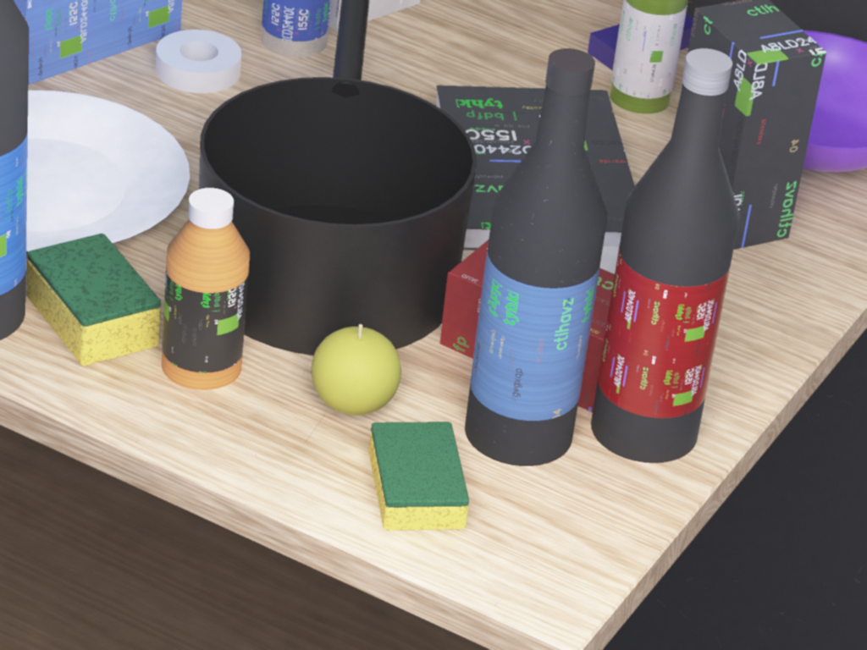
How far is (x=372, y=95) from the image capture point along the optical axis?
2.11 meters

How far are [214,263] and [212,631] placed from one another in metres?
1.14

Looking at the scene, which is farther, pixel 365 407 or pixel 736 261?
pixel 736 261

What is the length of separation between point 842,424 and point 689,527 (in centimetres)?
78.2

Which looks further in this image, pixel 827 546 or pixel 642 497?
pixel 827 546

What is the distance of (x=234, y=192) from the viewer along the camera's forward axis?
77.65 inches

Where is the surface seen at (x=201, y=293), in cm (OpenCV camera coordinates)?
(-15.8, -2.2, 192.6)

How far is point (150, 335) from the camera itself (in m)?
2.00

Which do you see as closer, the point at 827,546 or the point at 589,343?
the point at 589,343

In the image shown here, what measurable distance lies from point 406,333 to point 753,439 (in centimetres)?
26.0

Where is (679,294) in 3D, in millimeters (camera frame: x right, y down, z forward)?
(163, -20, 1872)

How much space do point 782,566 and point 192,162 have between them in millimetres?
869

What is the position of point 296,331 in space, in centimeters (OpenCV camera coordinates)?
(-9.7, 0.5, 200.8)

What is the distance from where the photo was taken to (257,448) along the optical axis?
1.93m

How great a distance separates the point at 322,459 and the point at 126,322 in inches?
6.94

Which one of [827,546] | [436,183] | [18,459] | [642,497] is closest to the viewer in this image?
[642,497]

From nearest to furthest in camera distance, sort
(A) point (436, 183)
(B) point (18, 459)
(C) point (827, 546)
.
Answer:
(A) point (436, 183) < (C) point (827, 546) < (B) point (18, 459)

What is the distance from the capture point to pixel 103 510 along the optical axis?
10.298 feet

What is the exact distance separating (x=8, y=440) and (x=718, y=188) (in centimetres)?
154.7

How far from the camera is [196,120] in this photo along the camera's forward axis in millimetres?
2261

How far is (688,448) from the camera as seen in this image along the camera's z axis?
196.5cm

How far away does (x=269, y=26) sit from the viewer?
7.707 feet

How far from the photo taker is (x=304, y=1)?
2.33 metres
